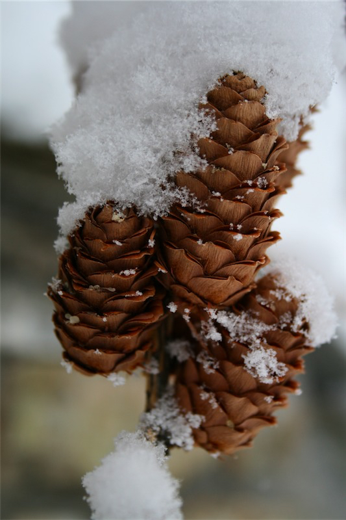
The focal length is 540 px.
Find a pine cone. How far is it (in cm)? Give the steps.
Location: (226, 200)
Opposite edges: (203, 303), (254, 81)
Size in the image = √((254 - 203)² + (303 - 81)²) = 228 px
Physical size ≈ 3.1 cm
Depth = focal length · physical size / size in the image = 540 · 3.1 / 228 = 7.3 cm
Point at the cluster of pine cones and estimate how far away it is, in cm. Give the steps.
Location: (194, 278)
Opposite edges: (197, 444), (238, 73)
Size in the image = √((238 - 197)² + (444 - 73)²) = 373 px
Physical size ≈ 5.4 cm
Depth = focal length · physical size / size in the image = 540 · 5.4 / 373 = 7.8 cm
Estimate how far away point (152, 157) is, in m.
0.076
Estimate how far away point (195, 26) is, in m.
0.083
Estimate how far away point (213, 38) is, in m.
0.080
